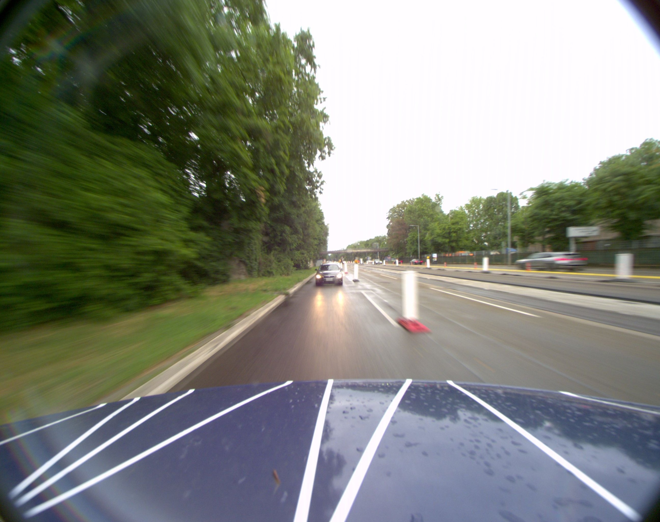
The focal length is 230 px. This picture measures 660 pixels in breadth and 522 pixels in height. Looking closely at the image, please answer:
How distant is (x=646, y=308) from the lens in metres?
5.99

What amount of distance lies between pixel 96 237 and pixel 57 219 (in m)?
0.76

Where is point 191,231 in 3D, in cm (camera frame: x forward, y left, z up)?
(1083, 655, 148)

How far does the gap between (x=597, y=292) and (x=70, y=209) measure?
15.0 m

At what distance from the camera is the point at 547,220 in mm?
26172

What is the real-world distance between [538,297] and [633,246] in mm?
23082

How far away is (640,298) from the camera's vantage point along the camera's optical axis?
6.80m

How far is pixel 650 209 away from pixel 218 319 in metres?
33.7

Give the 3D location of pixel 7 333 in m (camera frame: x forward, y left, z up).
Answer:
(4.23, 5.91, -1.26)

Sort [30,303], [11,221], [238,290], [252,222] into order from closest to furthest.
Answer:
[11,221] → [30,303] → [238,290] → [252,222]

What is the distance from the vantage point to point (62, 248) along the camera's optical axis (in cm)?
484

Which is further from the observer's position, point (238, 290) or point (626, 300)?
point (238, 290)

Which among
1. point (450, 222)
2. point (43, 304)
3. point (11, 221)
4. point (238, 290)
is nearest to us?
point (11, 221)

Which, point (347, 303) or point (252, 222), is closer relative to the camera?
point (347, 303)

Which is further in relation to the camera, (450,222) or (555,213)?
(450,222)

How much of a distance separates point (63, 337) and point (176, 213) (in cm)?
545

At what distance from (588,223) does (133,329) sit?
122ft

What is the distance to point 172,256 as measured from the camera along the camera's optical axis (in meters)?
6.35

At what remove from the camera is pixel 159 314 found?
22.2ft

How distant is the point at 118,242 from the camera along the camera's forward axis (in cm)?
597

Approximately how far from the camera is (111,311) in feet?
20.1

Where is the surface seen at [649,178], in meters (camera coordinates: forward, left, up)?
(20.75, -28.48, 7.64)

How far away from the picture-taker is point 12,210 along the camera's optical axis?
435 cm
